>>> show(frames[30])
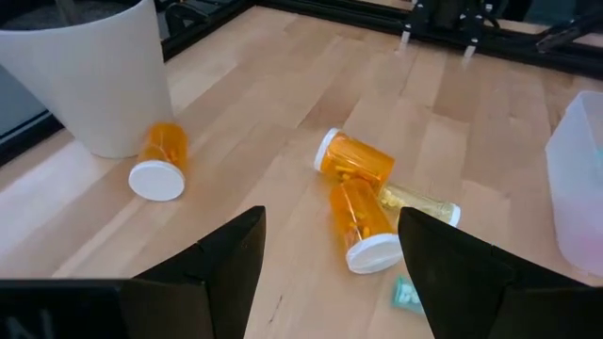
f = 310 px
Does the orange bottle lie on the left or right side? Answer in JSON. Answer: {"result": "left"}
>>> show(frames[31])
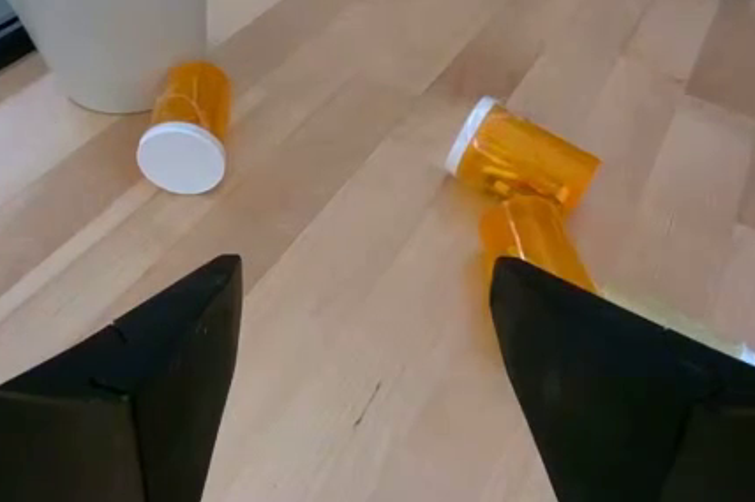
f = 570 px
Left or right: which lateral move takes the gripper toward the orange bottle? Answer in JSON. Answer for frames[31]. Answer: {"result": "right"}
